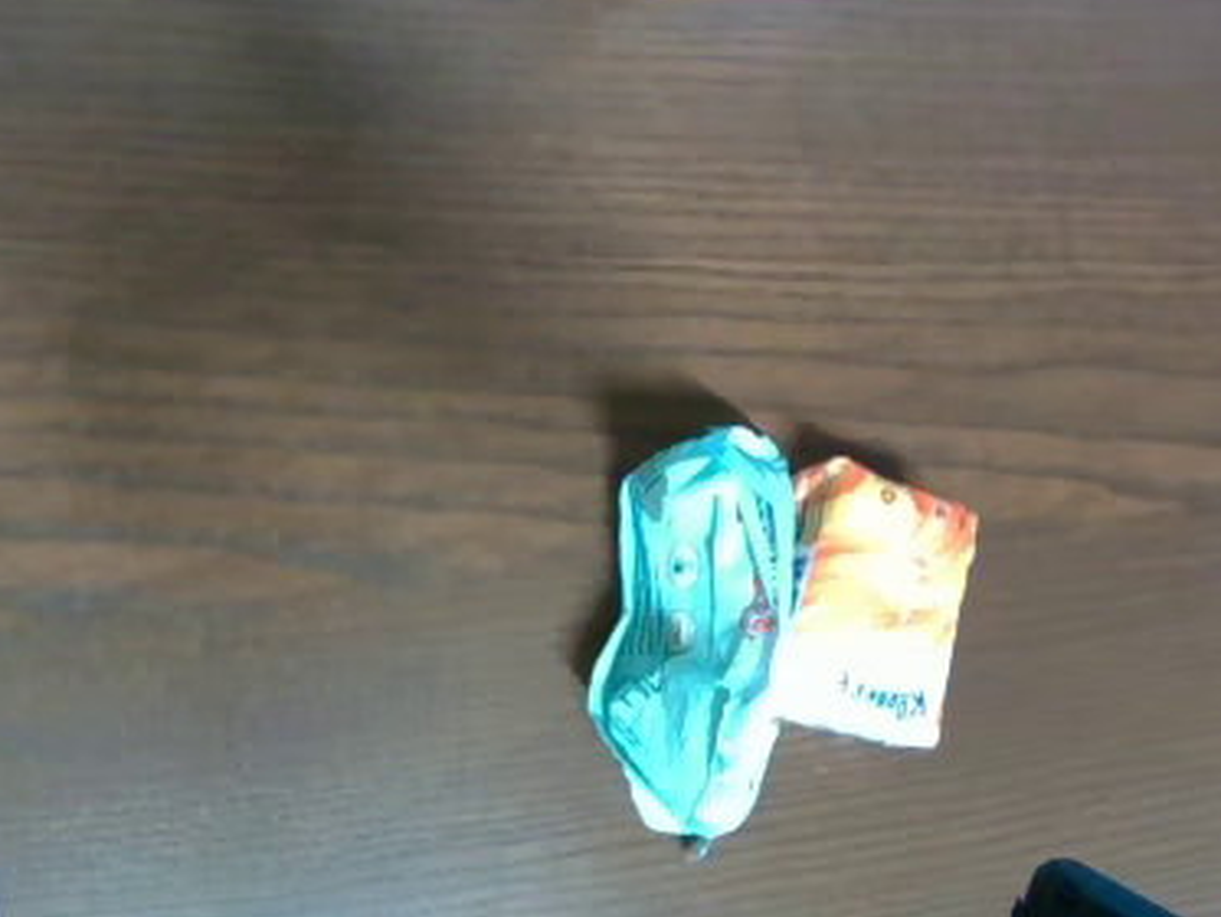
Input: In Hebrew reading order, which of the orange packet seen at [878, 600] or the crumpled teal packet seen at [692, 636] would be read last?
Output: The crumpled teal packet
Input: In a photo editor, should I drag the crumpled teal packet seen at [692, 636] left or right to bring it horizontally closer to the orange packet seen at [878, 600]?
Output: Right
